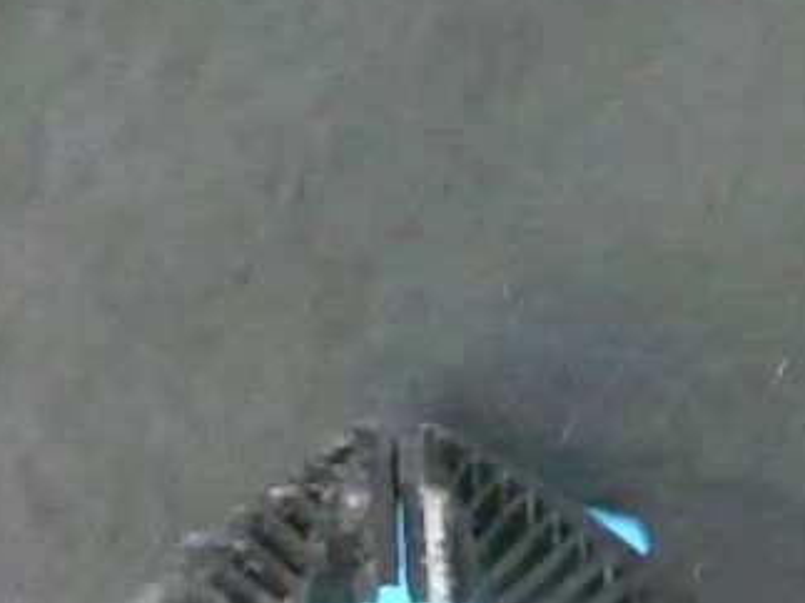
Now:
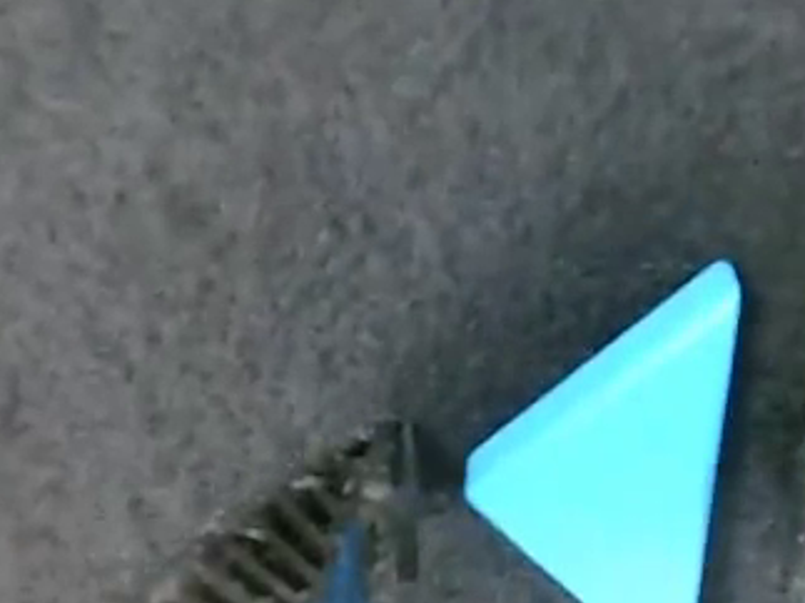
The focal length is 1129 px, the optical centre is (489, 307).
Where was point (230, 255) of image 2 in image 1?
[76, 547]
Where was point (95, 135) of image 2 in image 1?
out of view
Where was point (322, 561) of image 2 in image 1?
on the gripper
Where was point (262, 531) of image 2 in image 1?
on the gripper
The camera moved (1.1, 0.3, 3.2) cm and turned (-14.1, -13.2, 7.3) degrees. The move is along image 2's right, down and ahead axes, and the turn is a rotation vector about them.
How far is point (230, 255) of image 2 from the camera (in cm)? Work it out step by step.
In image 1: (76, 547)
Lens distortion: small
Corrected for the turn = (76, 547) rotated by (14.1, 13.2, -7.3) degrees = (373, 291)
Disparity in x = 373 − 230 = 143 px
Pixels from centre = 373 − 489 = -116 px
Depth = (focal length × move right − pixels from centre × move ahead) ÷ disparity = (1129 × 1.1 − (-116) × 3.2) ÷ 143 = (1241.9 − (-371.2)) ÷ 143 = 1613.1 ÷ 143 = 11.3 cm
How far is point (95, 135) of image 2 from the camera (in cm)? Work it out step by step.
In image 1: out of view, so can't triangulate
Estimated depth ≈ 10.7 cm
